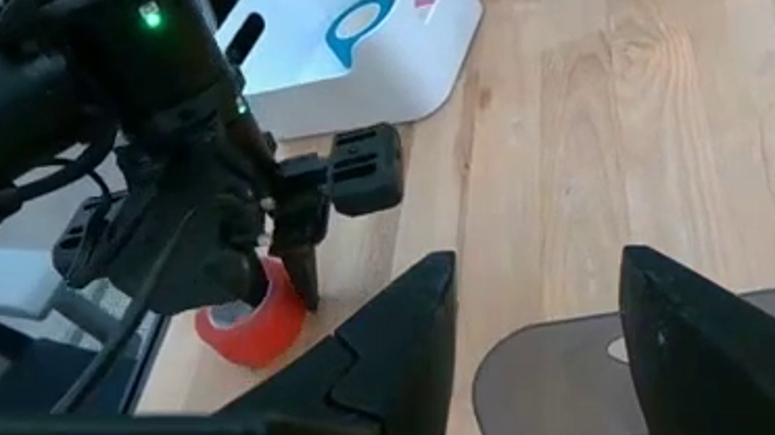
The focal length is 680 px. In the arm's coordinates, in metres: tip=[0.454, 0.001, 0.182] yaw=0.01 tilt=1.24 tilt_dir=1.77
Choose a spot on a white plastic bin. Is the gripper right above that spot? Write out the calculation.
White plastic bin: pixel (316, 95)
Spot straight below the gripper: below the image
Error right in the image ≈ -0.199 m
Error up in the image ≈ 0.312 m
Image right, in the arm's axes = (cos(yaw), sin(yaw)) = (cos(0.01), sin(0.01)) = (1.000, 0.010)
Image up, in the arm's axes = (-sin(yaw), cos(yaw)) = (-0.010, 1.000)
Move = error right · image right + error up · image up = -0.199 · (1.000, 0.010) + 0.312 · (-0.010, 1.000) = (-0.202, 0.310) m
Target = tip + move = (0.454, 0.001) + (-0.202, 0.310) = (0.252, 0.311) m
Length of the move = √((-0.202)² + 0.310²) = 0.370 m
Lined up (within 0.02 m)? 0.370 ≥ 0.02, so no
